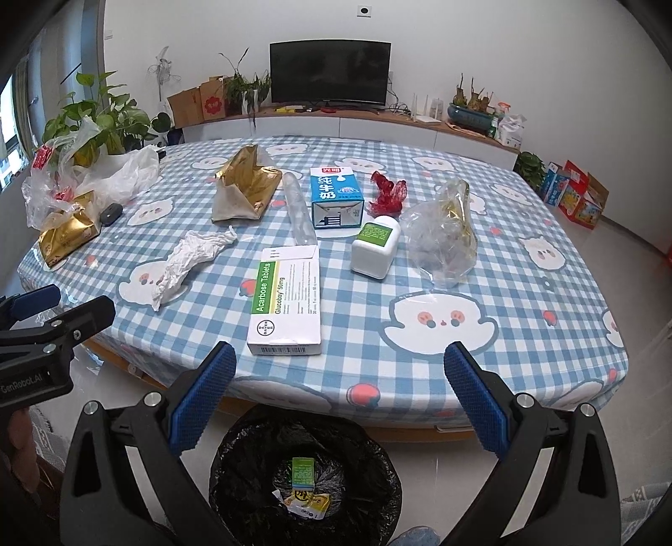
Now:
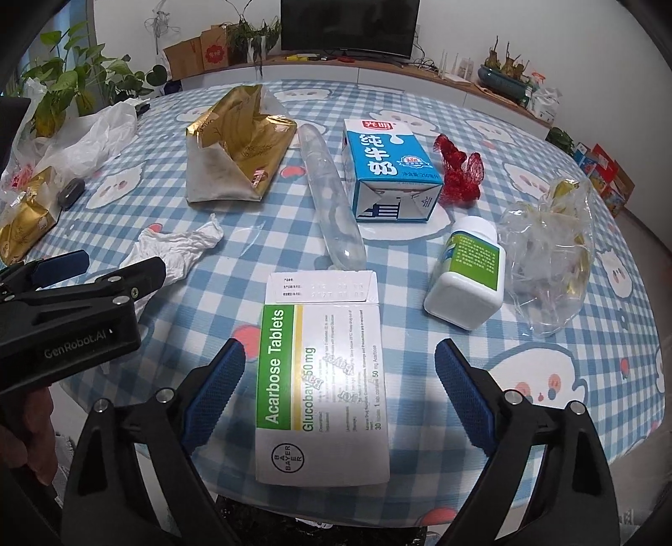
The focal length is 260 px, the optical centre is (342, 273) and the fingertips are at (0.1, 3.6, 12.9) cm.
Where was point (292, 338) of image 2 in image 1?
[273, 274]
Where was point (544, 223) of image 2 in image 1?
[430, 211]
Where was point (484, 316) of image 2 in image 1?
[382, 265]
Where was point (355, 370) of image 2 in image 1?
[304, 286]
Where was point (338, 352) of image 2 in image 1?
[296, 279]
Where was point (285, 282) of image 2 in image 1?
[271, 251]
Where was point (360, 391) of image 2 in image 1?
[305, 295]
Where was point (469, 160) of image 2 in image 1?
[397, 186]
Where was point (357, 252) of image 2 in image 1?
[314, 243]
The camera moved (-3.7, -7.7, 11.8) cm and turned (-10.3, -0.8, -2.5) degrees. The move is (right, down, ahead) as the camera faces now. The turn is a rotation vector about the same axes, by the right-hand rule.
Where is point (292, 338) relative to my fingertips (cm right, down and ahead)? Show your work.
Match in image 1: (273, 274)
Lens distortion: small
Without the rotation = (273, 274) rotated by (10.3, 0.8, 2.5) degrees = (277, 224)
Shift in y = 224 - 338 = -114 px
Pixels from centre = 224 - 273 = -49 px
Depth = (focal length · move down - pixels from centre · move ahead) / shift = (260 · (-7.7) - (-49) · 11.8) / (-114) = (-2002 - (-578.2)) / (-114) = -1423.8 / (-114) = 12.5 cm
Right of the camera ≈ -2.5 cm
Down from the camera ≈ 3.3 cm
From the fingertips = (right, down, depth) - fingertips = (-2.5, 3.3, 12.5) - (0.1, 3.6, 12.9) = (-2.6, -0.3, -0.4) cm
Would closing now pinch that exact spot? maybe
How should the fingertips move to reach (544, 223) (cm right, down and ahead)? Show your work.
Match in image 1: (430, 211)
Lens distortion: too large to triangulate
Depth by eye ≈ 13.4 cm
Right of the camera ≈ 13.6 cm
Down from the camera ≈ -3.4 cm
From the fingertips = (right, down, depth) - fingertips = (13.6, -3.4, 13.4) - (0.1, 3.6, 12.9) = (13.5, -7.0, 0.5) cm
Would closing now pinch that exact spot? no
